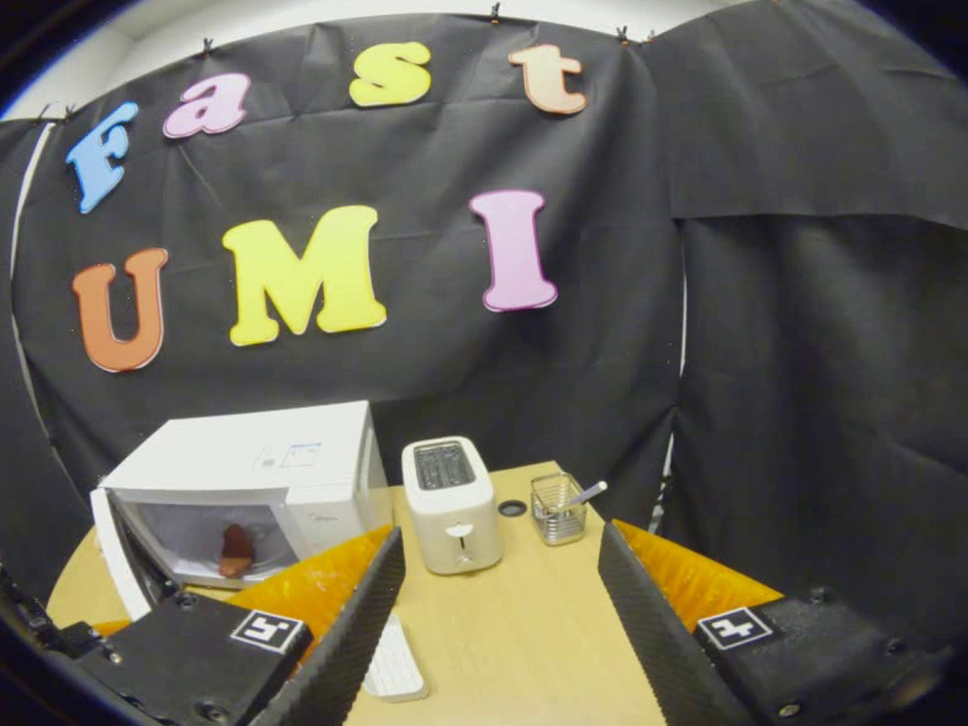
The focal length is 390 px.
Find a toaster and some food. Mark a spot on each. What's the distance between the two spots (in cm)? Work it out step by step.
Toaster: pixel (451, 505), depth ≈ 50.4 cm
Food: pixel (235, 550), depth ≈ 49.3 cm
Difference in the image plane ≈ 39.4 cm
Depth difference = 50.4 - 49.3 = 1.1 cm
Total distance = sqrt(difference in the image plane^2 + depth difference^2) = sqrt(39.4^2 + 1.1^2) = 39.4 cm
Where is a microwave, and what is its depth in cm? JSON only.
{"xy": [250, 495], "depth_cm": 39.1}
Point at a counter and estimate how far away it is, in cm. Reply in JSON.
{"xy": [506, 653], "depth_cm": 39.1}
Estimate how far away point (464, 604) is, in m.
0.486
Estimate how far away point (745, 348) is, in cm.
73.0
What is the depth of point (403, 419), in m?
0.883
